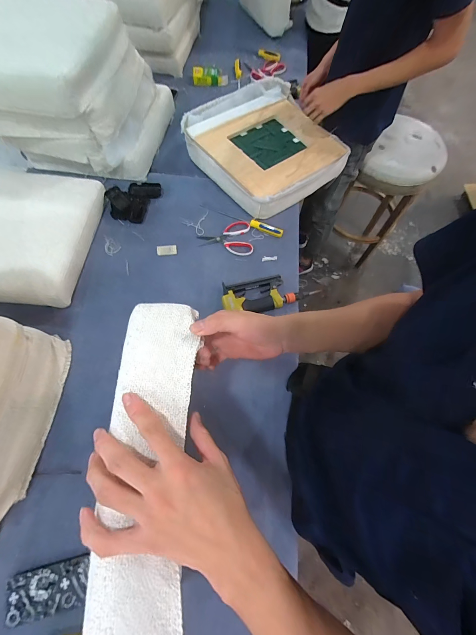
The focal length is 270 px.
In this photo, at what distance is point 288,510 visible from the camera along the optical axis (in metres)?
0.615

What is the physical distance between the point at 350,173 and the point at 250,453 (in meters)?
1.098

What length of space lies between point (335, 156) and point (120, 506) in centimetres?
113.6

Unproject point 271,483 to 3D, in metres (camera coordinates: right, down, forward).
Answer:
(0.079, 0.394, 0.644)

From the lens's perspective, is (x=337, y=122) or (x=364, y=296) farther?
(x=364, y=296)

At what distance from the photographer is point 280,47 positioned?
57.96 inches

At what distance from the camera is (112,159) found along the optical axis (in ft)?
2.974

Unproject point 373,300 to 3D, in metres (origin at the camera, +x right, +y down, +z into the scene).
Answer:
(0.214, -0.028, 0.430)

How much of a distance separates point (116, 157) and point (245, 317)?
87.8cm

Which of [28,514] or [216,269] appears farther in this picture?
[216,269]

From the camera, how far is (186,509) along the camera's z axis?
0.239 metres

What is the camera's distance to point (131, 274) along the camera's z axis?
865mm

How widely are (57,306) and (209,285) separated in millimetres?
443

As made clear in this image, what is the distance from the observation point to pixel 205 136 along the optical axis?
93.8 centimetres

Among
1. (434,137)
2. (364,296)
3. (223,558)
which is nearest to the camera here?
(223,558)

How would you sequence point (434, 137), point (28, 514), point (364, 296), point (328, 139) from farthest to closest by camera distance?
point (364, 296) → point (434, 137) → point (328, 139) → point (28, 514)

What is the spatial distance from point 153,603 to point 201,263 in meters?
0.775

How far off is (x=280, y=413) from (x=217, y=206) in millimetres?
734

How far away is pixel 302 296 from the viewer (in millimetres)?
816

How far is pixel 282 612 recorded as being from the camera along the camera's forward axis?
231 millimetres

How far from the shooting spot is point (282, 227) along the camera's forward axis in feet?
3.005

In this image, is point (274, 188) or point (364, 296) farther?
point (364, 296)

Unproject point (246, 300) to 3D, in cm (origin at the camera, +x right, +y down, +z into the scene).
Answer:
(2.5, -5.1, 79.1)
